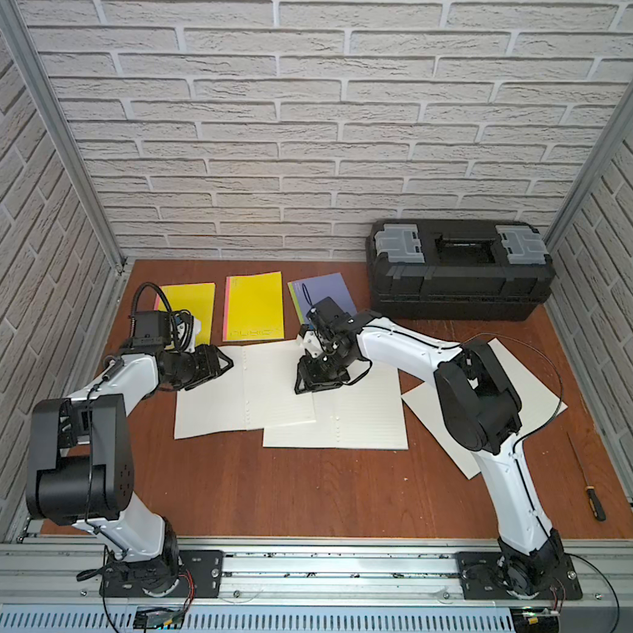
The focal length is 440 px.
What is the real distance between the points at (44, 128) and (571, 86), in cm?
109.2
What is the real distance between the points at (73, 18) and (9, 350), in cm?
62.0
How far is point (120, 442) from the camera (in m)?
0.484
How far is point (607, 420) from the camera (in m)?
0.993
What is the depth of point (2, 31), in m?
0.788
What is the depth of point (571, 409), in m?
0.968
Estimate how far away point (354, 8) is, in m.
0.788
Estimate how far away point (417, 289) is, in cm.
100.4
